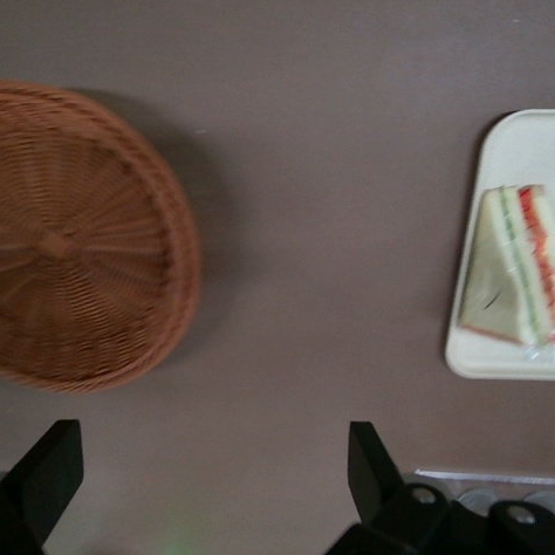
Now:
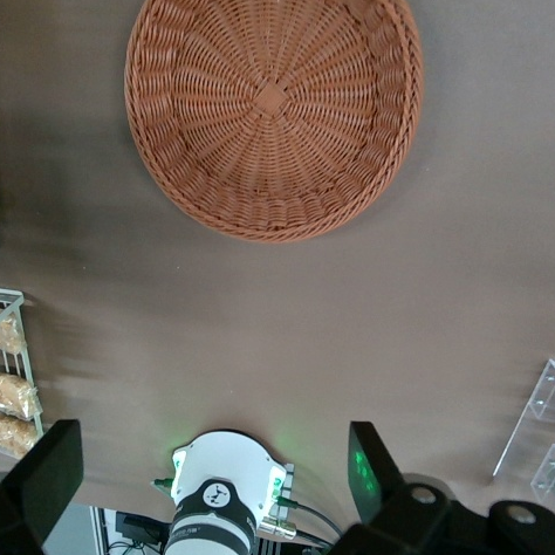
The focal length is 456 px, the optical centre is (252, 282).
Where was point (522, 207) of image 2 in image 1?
[347, 328]
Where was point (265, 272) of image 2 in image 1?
[100, 409]
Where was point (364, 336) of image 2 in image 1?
[220, 465]
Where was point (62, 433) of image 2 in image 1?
on the gripper
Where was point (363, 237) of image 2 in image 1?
[192, 368]
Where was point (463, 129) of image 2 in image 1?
[266, 257]
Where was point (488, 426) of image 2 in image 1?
hidden
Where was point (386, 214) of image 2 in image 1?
[210, 345]
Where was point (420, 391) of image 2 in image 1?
[293, 515]
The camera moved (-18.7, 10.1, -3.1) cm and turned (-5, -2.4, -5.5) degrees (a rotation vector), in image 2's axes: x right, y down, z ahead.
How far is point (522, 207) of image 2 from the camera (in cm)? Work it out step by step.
In image 1: (347, 328)
Lens distortion: small
Without the rotation = (347, 328) rotated by (5, 2.4, 5.5) degrees = (364, 298)
Parallax in x = 364 - 522 = -158 px
Pixels from centre = 364 - 252 = 112 px
Depth = (focal length * move right - pixels from centre * move ahead) / parallax = (456 * (-18.7) - 112 * (-3.1)) / (-158) = (-8527.2 - (-347.2)) / (-158) = -8180 / (-158) = 51.8 cm
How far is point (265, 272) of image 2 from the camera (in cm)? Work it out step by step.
In image 1: (100, 409)
Lens distortion: small
Without the rotation = (100, 409) rotated by (5, 2.4, 5.5) degrees = (114, 352)
Parallax in x = 114 - 265 = -151 px
Pixels from centre = 114 - 252 = -138 px
Depth = (focal length * move right - pixels from centre * move ahead) / parallax = (456 * (-18.7) - (-138) * (-3.1)) / (-151) = (-8527.2 - 427.8) / (-151) = -8955 / (-151) = 59.3 cm
